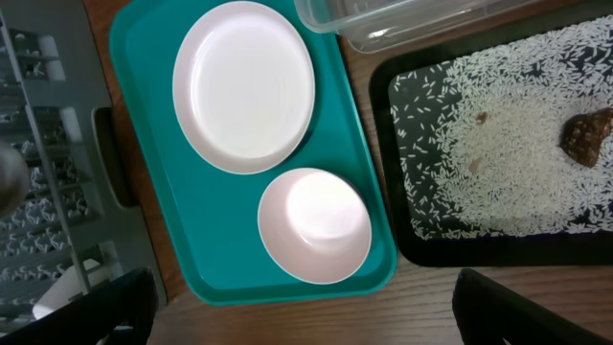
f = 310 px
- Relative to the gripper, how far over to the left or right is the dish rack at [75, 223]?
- Left by 0.295 m
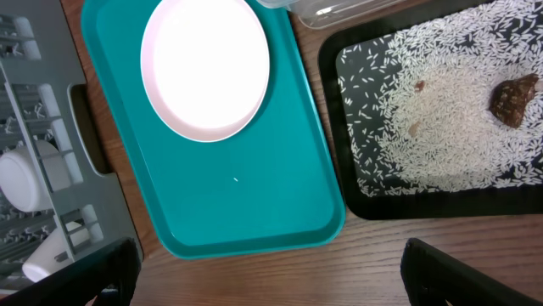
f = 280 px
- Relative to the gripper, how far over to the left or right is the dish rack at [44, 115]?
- Left by 0.324 m
